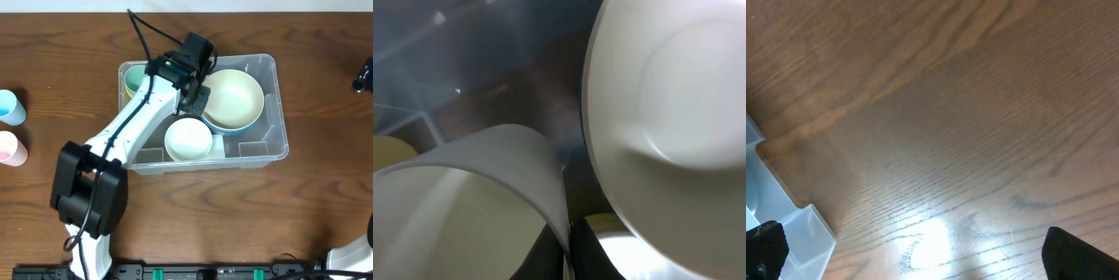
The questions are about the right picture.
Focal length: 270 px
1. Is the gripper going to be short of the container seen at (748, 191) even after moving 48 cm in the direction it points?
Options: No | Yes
No
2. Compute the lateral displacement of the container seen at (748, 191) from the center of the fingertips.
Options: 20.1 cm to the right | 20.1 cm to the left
20.1 cm to the left
